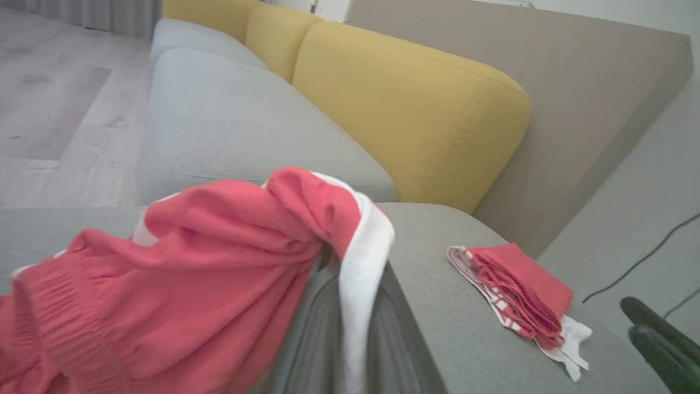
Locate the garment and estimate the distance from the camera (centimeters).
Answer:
[208,263], 9.6 centimeters

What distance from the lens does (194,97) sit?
2.171 feet

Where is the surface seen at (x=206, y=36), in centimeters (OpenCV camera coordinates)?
(-83.9, -101.0, 152.2)

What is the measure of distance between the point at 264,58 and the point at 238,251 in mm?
1996

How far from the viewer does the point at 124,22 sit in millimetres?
2385

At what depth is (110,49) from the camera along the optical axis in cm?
190.2

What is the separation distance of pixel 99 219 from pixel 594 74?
3.345 ft

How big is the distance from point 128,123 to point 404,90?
1.186 meters

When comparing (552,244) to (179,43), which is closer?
(552,244)

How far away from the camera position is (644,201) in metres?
0.631

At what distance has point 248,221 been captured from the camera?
0.302 ft

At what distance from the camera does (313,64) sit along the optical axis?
124.6 cm

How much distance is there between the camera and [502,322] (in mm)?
321

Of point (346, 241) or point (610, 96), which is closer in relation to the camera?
point (346, 241)

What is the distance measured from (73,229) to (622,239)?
1056mm

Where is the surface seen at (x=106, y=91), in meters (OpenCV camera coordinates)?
(-1.254, -0.610, 1.320)

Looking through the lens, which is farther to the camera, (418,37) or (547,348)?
(418,37)

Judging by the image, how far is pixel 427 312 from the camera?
0.289 metres
